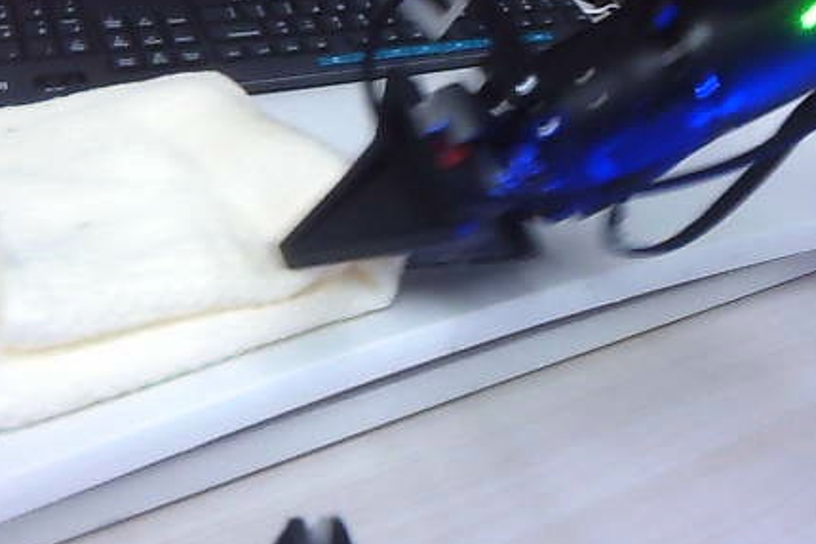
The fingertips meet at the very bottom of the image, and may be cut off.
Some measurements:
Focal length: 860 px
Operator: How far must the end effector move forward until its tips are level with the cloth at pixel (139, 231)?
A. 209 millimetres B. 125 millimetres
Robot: A
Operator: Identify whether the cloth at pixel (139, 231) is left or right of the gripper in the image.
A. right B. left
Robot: B
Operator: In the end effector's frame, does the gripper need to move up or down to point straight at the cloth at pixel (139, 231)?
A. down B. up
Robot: A
